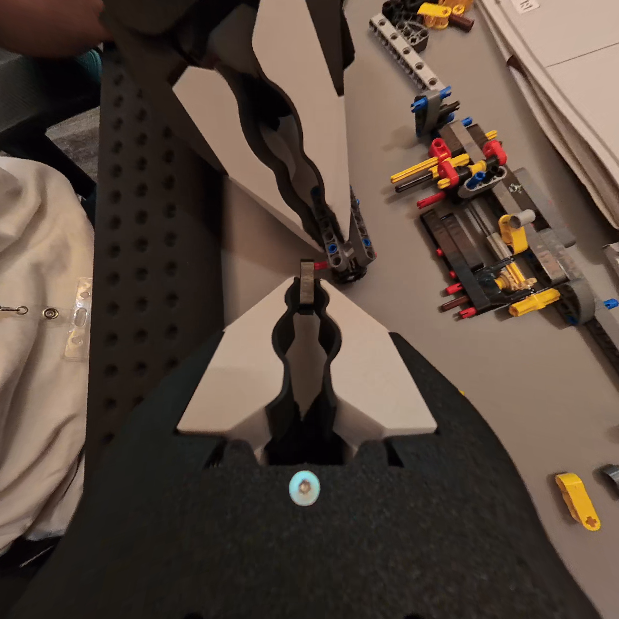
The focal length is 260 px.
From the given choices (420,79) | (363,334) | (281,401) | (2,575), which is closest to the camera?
(281,401)

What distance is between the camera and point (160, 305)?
0.174m

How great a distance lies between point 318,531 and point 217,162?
14.7cm

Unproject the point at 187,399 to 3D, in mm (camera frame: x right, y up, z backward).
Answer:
(-33, -25, -71)

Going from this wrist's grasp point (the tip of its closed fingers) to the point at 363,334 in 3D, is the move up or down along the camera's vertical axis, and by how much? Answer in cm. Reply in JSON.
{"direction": "down", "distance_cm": 2.4}

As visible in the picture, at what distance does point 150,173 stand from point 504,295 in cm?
25.1

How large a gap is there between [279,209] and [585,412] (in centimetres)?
19.5

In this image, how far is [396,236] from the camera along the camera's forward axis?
17.2 cm

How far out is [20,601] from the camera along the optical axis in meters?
0.041

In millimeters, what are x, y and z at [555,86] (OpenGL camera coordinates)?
(147, 133, -155)

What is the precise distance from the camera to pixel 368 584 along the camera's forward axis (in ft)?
0.127

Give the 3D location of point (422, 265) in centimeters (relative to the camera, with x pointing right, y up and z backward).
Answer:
(7.2, 2.8, -16.6)

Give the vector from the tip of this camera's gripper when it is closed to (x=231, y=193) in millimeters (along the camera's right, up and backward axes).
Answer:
(-60, 75, -49)

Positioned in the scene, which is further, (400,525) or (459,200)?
(459,200)

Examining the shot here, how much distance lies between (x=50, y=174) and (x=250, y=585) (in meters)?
0.434

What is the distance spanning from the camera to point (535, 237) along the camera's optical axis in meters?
0.148

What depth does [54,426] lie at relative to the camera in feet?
0.705

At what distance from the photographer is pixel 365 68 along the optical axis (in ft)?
0.640

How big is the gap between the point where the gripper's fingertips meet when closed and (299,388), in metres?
0.069

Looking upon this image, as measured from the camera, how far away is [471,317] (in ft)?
0.512

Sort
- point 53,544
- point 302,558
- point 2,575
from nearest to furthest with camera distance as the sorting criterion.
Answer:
1. point 302,558
2. point 2,575
3. point 53,544

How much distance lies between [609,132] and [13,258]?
0.420 m

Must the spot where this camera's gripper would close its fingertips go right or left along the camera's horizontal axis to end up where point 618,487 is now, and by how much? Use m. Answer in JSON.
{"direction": "right", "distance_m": 0.151}

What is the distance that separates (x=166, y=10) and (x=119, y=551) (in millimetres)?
166

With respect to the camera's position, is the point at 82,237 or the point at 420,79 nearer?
the point at 420,79

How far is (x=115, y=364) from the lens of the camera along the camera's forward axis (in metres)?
0.174

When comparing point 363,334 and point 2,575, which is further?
point 2,575
